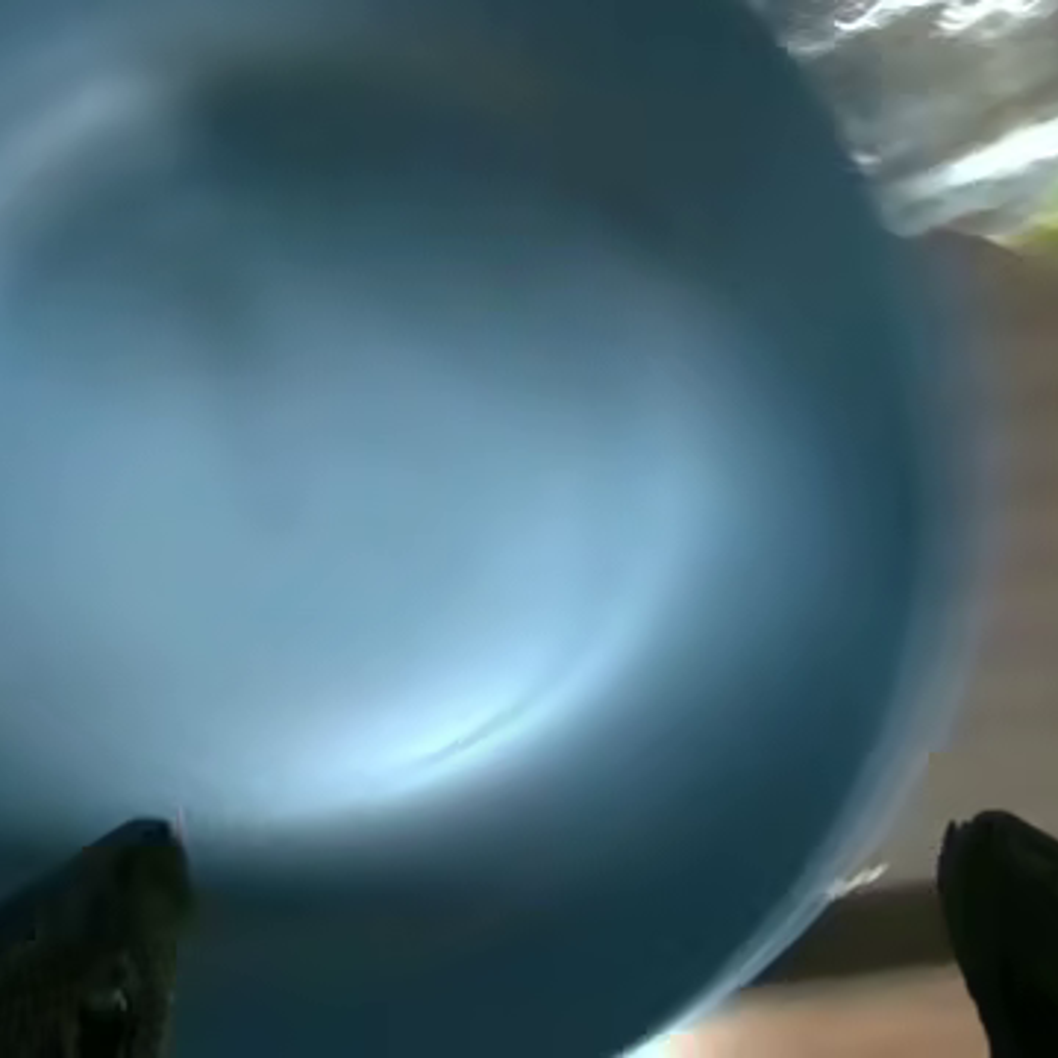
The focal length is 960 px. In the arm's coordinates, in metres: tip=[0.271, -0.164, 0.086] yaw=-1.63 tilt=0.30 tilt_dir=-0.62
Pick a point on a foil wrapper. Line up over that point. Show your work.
Foil wrapper: at (997, 136)
Where the gripper would land: (478, 608)
Gap right in the image: about 0.099 m
Gap up in the image: about 0.090 m
Image right, in the arm's axes = (cos(yaw), sin(yaw)) = (cos(-1.63), sin(-1.63)) = (-0.059, -0.998)
Image up, in the arm's axes = (-sin(yaw), cos(yaw)) = (0.998, -0.059)
Move = gap right * image right + gap up * image up = 0.099 * (-0.059, -0.998) + 0.090 * (0.998, -0.059) = (0.084, -0.104) m
Target = tip + move = (0.271, -0.164) + (0.084, -0.104) = (0.355, -0.268) m
Distance to move = sqrt(0.084^2 + (-0.104)^2) = 0.134 m
Lined up before moving (within 0.02 m)? 0.134 >= 0.02, so no
